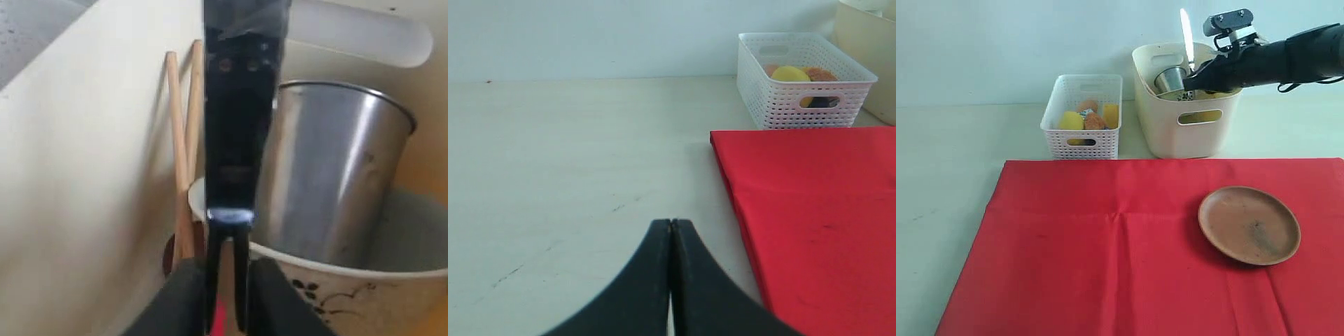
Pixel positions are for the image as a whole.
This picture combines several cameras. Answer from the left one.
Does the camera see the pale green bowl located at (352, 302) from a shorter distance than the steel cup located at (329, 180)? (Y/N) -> Y
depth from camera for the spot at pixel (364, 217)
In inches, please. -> 8.5 in
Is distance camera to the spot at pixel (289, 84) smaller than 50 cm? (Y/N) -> Y
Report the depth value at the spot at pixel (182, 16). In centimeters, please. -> 23.2 cm
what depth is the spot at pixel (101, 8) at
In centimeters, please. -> 19.0 cm
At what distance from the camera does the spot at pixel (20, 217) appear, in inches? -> 7.1 in
